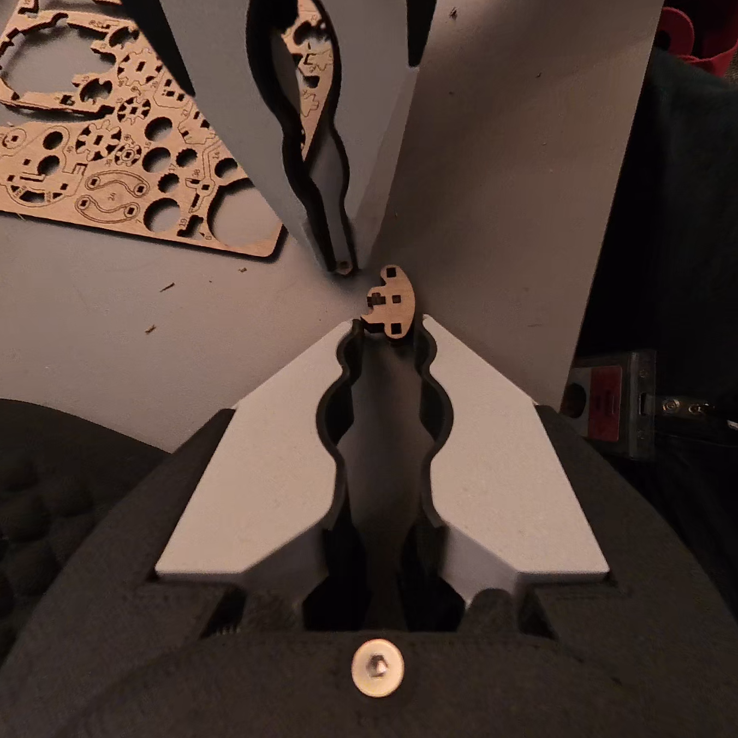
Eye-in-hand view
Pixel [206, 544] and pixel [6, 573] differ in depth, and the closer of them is pixel [206, 544].
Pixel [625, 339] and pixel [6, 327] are 13.3 inches apart.
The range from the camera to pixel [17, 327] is 7.3 inches.
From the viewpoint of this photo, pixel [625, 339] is 11.4 inches away.
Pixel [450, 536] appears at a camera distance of 2.7 inches.
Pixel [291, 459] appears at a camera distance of 3.3 inches.
